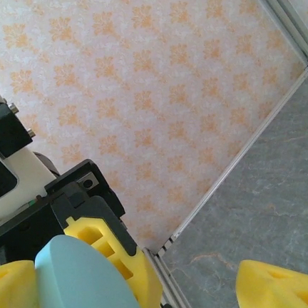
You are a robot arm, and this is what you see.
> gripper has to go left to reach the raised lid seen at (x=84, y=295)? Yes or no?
Yes
